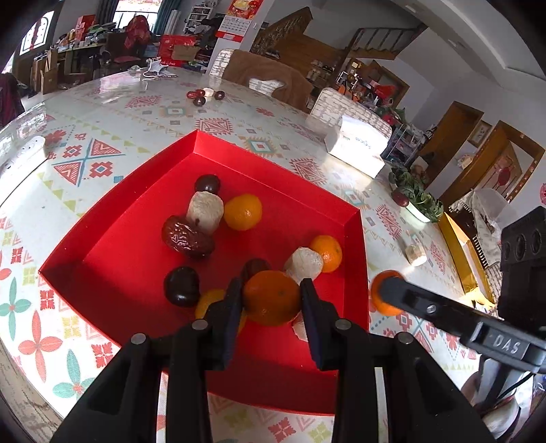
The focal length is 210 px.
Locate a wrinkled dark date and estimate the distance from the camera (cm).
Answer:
[188, 239], 14.8 cm

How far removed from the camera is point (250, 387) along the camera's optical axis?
0.114 metres

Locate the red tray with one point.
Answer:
(273, 160)

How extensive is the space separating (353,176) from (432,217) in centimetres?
26.0

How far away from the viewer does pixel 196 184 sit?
196mm

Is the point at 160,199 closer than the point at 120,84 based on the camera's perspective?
Yes

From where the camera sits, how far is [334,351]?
0.068m

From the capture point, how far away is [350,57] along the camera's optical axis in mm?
2095

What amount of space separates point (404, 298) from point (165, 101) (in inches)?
19.54

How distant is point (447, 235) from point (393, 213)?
11.81 inches

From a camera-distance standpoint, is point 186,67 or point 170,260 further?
point 186,67

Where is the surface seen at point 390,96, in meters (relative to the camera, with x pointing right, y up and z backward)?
(1.763, 2.001, -2.303)

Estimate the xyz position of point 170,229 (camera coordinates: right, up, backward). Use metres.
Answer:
(-0.076, 0.000, -0.144)

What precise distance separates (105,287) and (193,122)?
306mm

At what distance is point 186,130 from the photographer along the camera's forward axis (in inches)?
11.37

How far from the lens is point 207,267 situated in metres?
0.163

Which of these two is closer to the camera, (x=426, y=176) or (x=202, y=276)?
(x=202, y=276)

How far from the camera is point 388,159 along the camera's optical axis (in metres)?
3.441

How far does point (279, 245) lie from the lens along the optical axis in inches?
8.26
